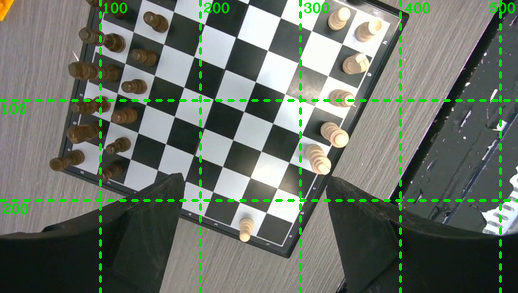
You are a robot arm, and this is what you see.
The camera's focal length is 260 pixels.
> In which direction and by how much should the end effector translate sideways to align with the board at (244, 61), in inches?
Left by 0.4 in.
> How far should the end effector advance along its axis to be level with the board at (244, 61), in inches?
5.8 in.
